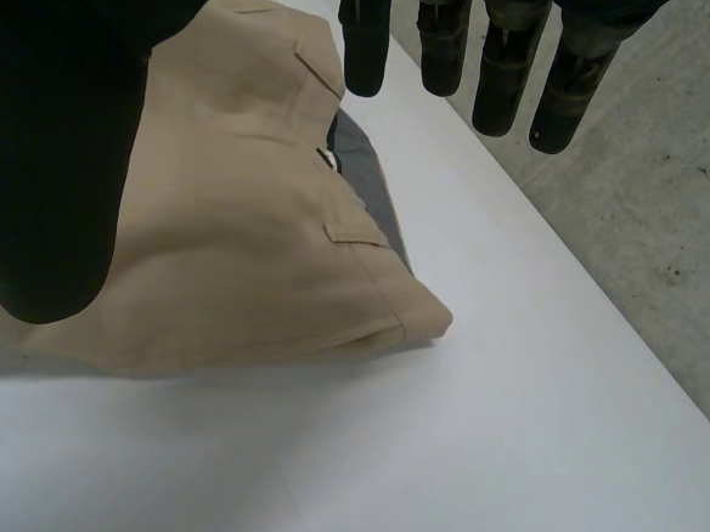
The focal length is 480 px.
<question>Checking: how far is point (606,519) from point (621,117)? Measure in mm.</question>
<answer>482 mm</answer>
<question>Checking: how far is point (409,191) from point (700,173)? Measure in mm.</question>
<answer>351 mm</answer>
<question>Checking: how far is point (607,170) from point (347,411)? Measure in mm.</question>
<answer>527 mm</answer>
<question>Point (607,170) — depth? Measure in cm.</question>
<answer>60.8 cm</answer>
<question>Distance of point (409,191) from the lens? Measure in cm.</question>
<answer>45.8 cm</answer>
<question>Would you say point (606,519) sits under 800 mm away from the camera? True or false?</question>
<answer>True</answer>
